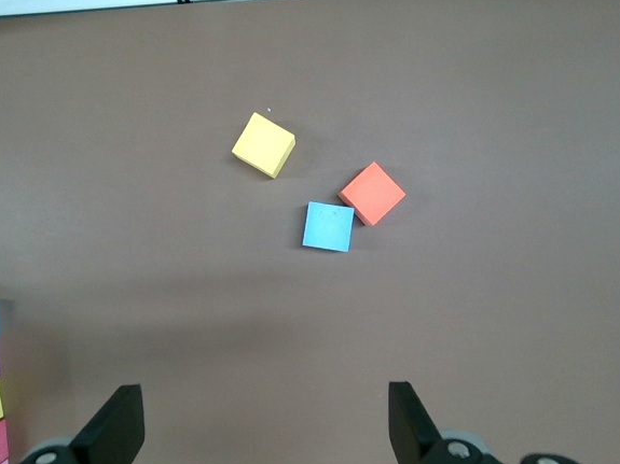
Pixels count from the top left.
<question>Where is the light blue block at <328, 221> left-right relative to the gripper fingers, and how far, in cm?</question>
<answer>For the light blue block at <328, 221>: 6.0cm to the right.</answer>
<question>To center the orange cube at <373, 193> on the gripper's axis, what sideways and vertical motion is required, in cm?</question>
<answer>The in-plane displacement from the gripper axis to the orange cube at <373, 193> amounts to 11.9cm to the right and 7.4cm up.</answer>
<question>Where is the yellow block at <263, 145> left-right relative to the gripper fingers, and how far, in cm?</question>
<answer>For the yellow block at <263, 145>: 2.5cm to the left.</answer>
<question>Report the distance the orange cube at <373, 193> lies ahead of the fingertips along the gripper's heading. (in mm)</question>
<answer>Around 394mm to go.</answer>
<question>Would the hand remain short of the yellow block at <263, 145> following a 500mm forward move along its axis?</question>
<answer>no</answer>
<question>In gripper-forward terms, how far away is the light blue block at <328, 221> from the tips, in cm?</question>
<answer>That'd be 39.4cm.</answer>
